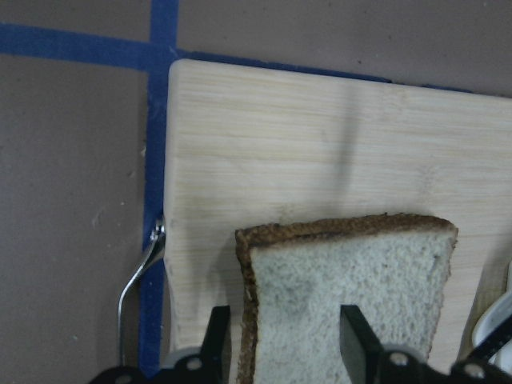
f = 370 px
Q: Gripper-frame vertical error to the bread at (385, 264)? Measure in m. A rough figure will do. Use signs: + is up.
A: 0.02
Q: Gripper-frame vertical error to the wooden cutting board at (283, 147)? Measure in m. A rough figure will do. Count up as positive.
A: 0.08
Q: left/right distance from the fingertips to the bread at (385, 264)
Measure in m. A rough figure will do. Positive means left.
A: -0.05
